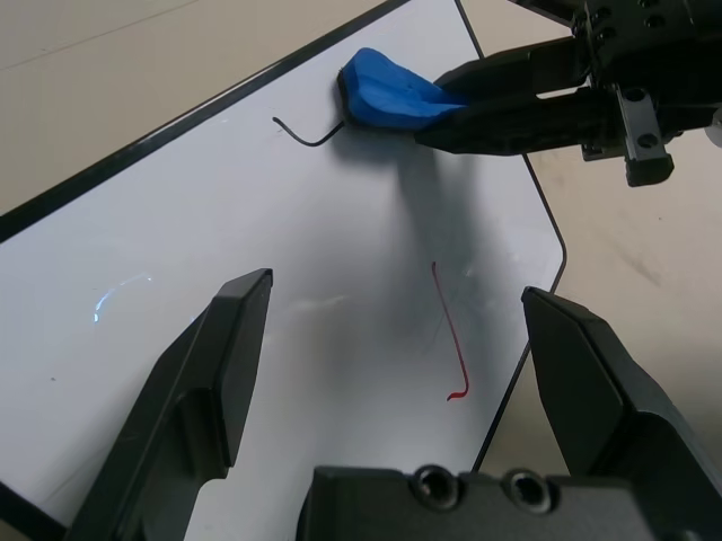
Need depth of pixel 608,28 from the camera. 16.4 centimetres
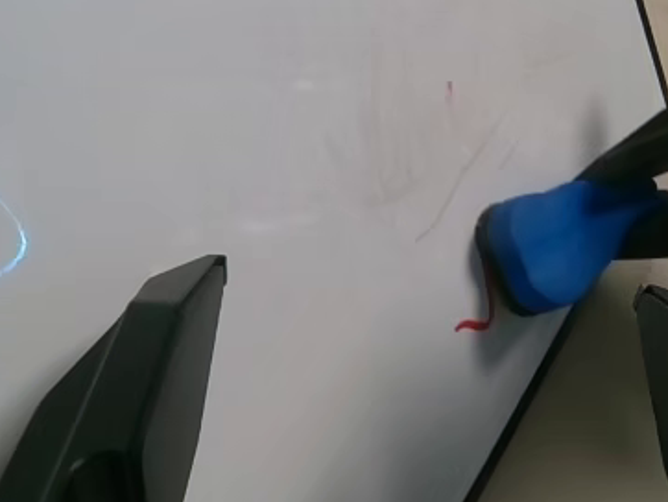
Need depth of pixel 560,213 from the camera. 22.4 centimetres
